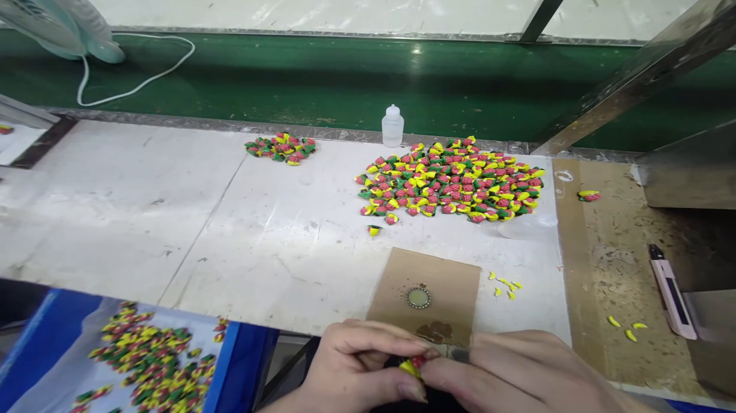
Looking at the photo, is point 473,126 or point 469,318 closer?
point 469,318

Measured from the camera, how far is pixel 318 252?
0.961ft

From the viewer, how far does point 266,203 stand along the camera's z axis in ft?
1.120

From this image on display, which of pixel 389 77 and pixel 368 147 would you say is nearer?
pixel 368 147

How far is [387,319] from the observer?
0.232m

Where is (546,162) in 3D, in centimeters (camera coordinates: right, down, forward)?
(30.5, -10.0, 29.4)

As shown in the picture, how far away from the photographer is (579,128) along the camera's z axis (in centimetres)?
23.0

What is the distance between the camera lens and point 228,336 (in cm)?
36.9

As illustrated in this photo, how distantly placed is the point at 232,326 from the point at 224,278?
0.562 feet

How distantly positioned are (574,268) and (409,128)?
0.405 m

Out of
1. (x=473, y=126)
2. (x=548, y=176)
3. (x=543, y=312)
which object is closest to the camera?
(x=543, y=312)

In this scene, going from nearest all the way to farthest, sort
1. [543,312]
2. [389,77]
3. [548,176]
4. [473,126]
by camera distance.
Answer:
[543,312], [548,176], [473,126], [389,77]

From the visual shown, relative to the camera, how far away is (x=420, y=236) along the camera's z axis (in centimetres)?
27.8

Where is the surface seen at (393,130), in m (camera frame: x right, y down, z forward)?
(0.042, -0.162, 0.300)

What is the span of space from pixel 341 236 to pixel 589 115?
0.390 metres

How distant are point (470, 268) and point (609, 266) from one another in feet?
0.633

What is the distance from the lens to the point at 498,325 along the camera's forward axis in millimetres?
220

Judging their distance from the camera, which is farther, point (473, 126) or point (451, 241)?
point (473, 126)

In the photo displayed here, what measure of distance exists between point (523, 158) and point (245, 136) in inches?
20.80

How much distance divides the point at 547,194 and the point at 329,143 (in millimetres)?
395

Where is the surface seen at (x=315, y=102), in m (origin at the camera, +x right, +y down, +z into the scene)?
(-0.114, -0.305, 0.430)

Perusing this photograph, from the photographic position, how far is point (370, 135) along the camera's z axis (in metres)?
0.364

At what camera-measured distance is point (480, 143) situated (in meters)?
0.326
